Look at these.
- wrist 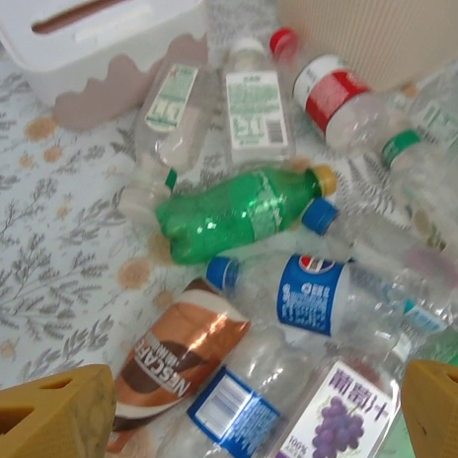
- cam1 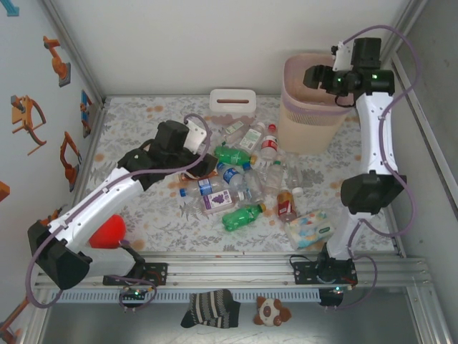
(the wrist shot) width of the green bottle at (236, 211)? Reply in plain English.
Roughly 5.9 centimeters.
